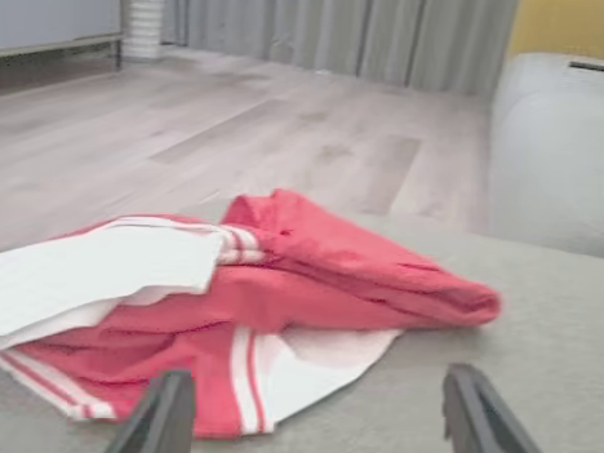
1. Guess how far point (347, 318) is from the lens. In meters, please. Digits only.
0.335
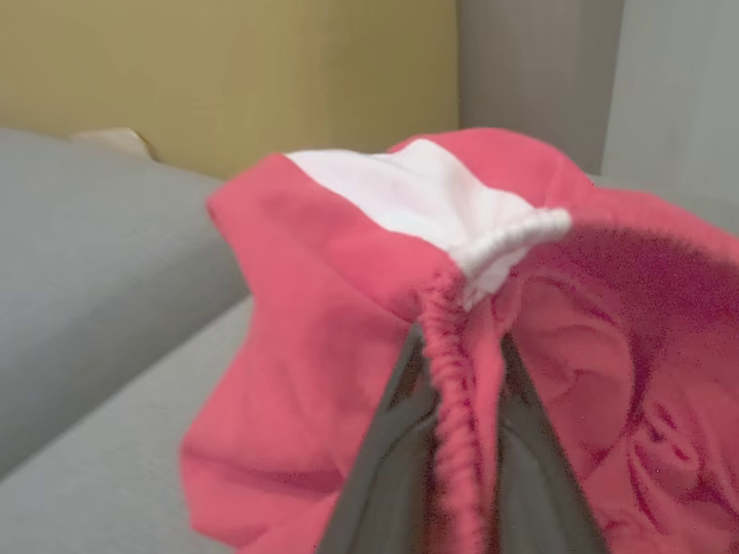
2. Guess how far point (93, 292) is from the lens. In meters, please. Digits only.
0.521
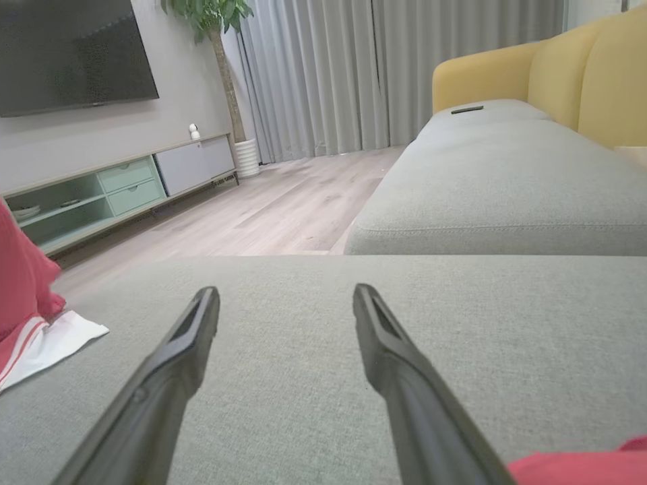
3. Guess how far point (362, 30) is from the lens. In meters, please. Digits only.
3.504
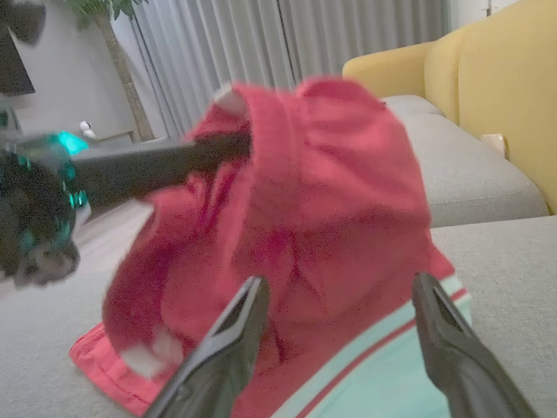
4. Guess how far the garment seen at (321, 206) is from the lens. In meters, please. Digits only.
0.157
